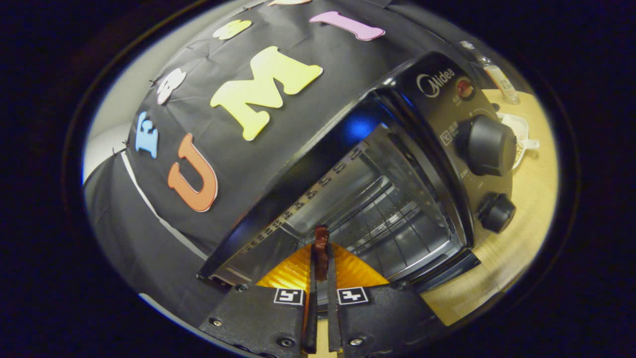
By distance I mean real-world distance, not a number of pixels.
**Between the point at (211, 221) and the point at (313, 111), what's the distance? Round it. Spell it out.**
sixty-three centimetres

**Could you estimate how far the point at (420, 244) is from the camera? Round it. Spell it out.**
fourteen centimetres

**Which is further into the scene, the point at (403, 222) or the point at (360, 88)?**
the point at (360, 88)

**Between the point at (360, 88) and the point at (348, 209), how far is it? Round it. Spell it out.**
forty centimetres

